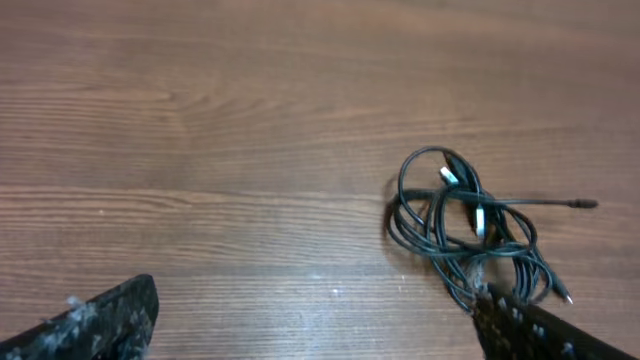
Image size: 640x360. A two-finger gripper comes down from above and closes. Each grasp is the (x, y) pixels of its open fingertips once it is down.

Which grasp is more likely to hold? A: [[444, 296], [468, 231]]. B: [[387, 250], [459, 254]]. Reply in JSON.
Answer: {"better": "A", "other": "finger_hits_object"}

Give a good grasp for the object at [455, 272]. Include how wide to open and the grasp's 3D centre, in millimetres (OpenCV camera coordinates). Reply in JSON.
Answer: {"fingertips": [[468, 231], [496, 289]], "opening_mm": 57, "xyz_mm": [152, 74, 305]}

